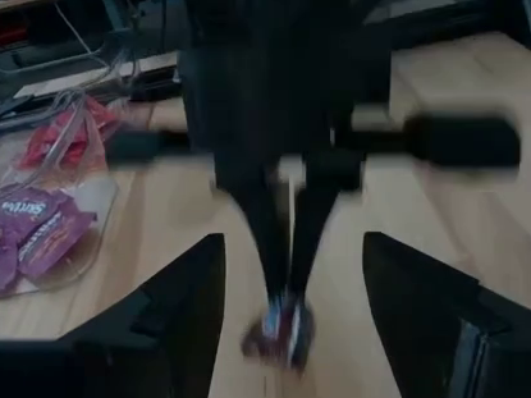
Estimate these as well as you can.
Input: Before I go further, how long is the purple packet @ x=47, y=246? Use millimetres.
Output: 70 millimeters
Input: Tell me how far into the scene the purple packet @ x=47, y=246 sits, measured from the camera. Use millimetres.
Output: 359 millimeters
